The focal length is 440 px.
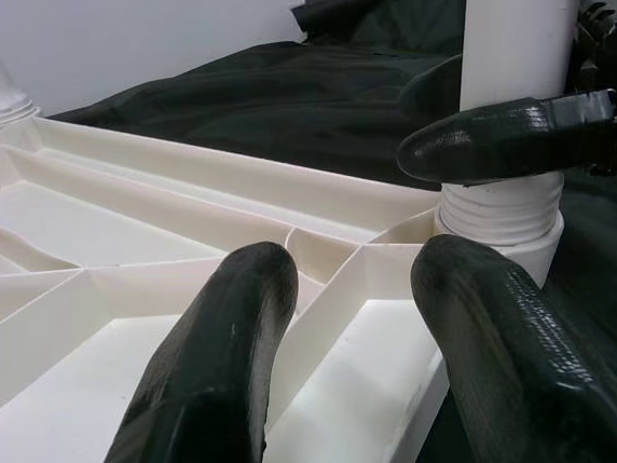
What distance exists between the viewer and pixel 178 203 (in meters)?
0.26

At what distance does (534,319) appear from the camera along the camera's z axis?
0.201ft

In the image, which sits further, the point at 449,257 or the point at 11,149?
the point at 11,149

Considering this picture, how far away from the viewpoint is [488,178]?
14.3 cm

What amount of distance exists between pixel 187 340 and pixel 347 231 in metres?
0.17

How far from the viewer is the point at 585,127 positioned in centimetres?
13.1

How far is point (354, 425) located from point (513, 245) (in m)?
0.09

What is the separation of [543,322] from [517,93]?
0.11m

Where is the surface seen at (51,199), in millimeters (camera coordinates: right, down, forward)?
(-199, -25, 342)

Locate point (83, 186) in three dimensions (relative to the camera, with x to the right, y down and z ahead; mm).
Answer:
(-168, -34, 330)

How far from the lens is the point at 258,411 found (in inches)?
2.57

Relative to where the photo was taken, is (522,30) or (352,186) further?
(352,186)

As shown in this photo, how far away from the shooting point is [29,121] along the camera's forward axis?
40.5cm

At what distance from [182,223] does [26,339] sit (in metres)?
0.10

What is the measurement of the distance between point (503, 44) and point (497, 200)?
5.4 centimetres

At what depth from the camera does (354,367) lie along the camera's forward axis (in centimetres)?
16.9

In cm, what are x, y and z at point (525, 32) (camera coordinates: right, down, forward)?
(7.0, -6.4, 13.8)

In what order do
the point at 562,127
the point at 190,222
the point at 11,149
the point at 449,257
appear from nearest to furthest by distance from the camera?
the point at 449,257 < the point at 562,127 < the point at 190,222 < the point at 11,149

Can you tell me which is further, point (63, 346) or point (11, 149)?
point (11, 149)

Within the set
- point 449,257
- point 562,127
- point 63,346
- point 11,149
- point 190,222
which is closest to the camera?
point 449,257

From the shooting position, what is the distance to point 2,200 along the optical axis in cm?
34.2

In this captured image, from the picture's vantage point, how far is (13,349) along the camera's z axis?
176 mm
